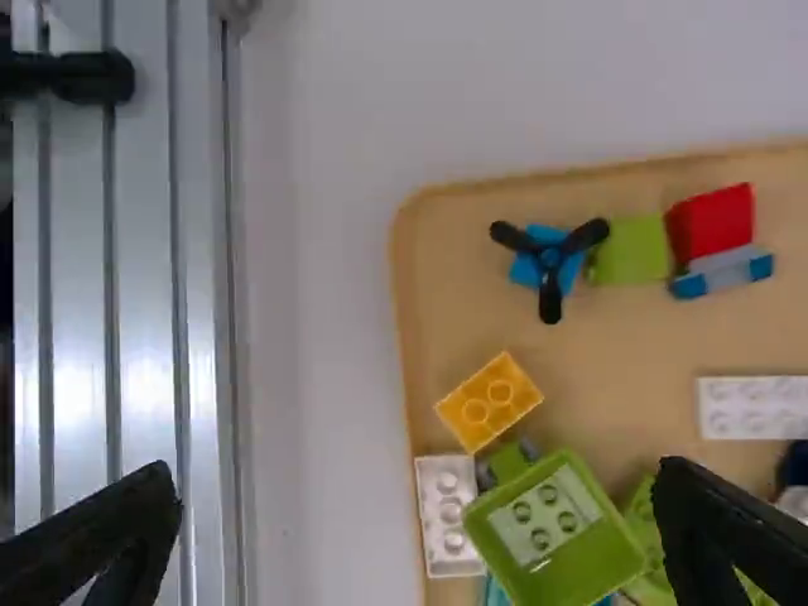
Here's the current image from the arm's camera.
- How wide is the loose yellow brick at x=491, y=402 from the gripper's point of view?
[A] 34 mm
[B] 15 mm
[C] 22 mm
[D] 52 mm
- A
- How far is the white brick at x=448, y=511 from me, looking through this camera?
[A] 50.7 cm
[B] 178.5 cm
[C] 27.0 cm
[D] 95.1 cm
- C
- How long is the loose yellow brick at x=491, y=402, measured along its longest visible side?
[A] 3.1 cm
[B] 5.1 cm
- B
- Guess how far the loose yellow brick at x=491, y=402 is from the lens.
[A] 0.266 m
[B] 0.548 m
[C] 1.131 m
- A
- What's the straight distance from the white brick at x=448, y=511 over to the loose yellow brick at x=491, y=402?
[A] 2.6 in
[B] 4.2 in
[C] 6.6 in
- A
